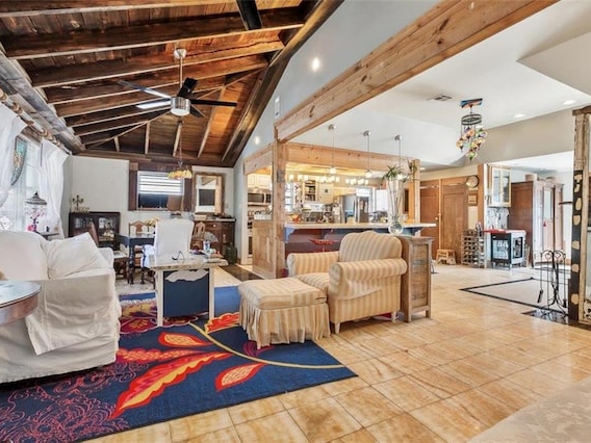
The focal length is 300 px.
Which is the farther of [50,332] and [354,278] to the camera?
[354,278]

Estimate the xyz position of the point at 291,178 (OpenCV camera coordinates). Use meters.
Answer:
(-0.11, -1.22, 8.54)

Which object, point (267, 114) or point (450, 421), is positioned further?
point (267, 114)

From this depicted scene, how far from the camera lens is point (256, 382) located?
2203 millimetres

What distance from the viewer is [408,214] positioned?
7917mm

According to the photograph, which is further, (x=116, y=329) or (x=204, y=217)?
(x=204, y=217)

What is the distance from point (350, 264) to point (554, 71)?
3257 mm

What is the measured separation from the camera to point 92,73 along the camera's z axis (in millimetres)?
3635

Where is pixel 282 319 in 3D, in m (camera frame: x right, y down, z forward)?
(-0.12, 0.92, 2.83)

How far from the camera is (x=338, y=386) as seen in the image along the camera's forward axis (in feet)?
7.12

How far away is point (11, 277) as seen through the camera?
2.25 m

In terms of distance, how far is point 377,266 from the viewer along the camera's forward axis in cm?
324

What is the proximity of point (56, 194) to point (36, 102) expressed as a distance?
2.00 metres

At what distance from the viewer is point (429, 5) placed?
249cm

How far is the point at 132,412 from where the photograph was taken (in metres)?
1.84

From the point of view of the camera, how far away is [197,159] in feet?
27.5

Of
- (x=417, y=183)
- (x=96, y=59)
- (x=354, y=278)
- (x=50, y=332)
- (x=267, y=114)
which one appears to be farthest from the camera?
(x=417, y=183)

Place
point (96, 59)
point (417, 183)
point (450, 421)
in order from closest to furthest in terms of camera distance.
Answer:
point (450, 421)
point (96, 59)
point (417, 183)

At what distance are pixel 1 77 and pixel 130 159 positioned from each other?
15.6ft

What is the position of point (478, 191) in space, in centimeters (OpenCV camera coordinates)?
(464, -75, 782)

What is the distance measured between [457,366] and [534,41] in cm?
325

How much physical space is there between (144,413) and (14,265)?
162 centimetres

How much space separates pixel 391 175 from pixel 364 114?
2.22 m
